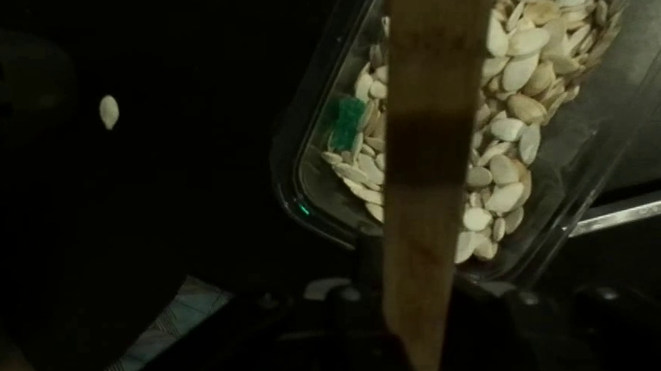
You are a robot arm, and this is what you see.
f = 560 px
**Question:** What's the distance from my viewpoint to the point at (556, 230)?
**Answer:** 268 millimetres

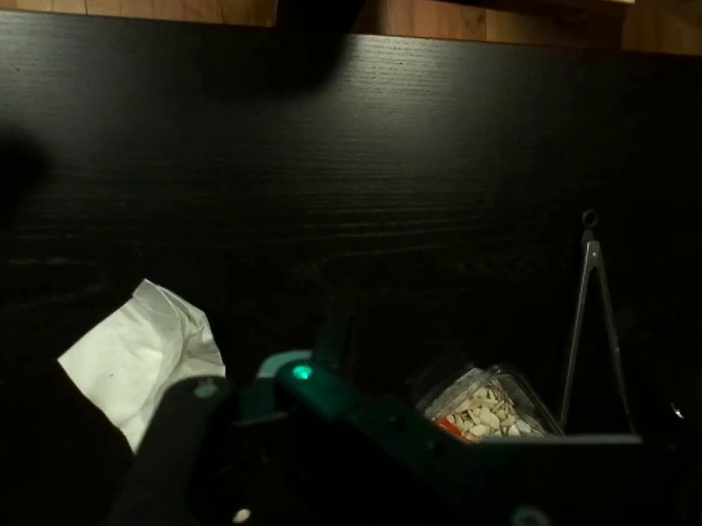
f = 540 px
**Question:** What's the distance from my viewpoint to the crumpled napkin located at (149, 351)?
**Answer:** 524 millimetres

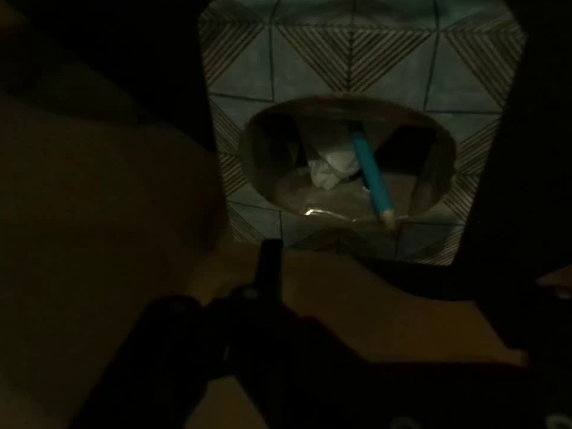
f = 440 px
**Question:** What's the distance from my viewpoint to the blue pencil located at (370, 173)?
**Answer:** 202 millimetres

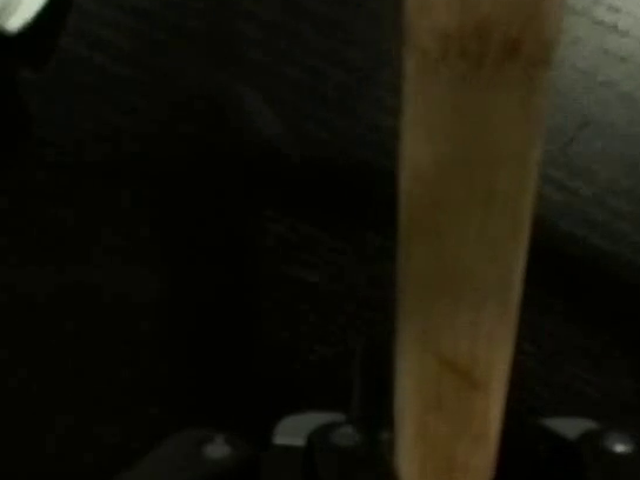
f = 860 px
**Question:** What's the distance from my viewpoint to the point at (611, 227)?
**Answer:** 203 millimetres

